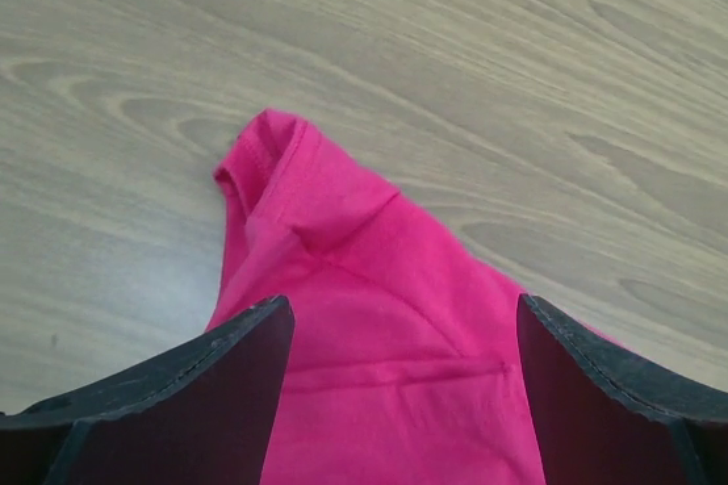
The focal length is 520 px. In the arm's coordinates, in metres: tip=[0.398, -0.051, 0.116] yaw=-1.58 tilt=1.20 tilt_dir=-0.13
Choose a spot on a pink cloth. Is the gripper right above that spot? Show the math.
Pink cloth: pixel (404, 456)
Going straight down, the gripper lands at: (359, 338)
Error right in the picture ≈ 0.021 m
Error up in the picture ≈ -0.049 m
Picture right, in the arm's axes = (cos(yaw), sin(yaw)) = (cos(-1.58), sin(-1.58)) = (-0.009, -1.000)
Picture up, in the arm's axes = (-sin(yaw), cos(yaw)) = (1.000, -0.009)
Move = error right * picture right + error up * picture up = 0.021 * (-0.009, -1.000) + (-0.049) * (1.000, -0.009) = (-0.049, -0.021) m
Target = tip + move = (0.398, -0.051) + (-0.049, -0.021) = (0.349, -0.072) m
Distance to move = sqrt((-0.049)^2 + (-0.021)^2) = 0.053 m
Lined up (within 0.02 m)? 0.053 >= 0.02, so no
